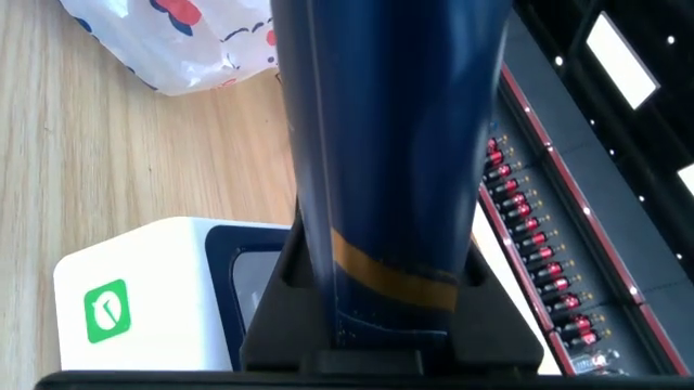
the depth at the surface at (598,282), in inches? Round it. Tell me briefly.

Depth: 65 in.

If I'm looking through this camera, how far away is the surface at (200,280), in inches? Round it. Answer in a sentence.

Its depth is about 4 in.

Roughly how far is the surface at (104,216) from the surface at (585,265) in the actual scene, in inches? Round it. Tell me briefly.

Straight line: 79 in.

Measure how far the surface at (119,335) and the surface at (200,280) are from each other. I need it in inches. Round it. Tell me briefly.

1 in or so.

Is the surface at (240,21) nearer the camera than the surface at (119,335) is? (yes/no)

no

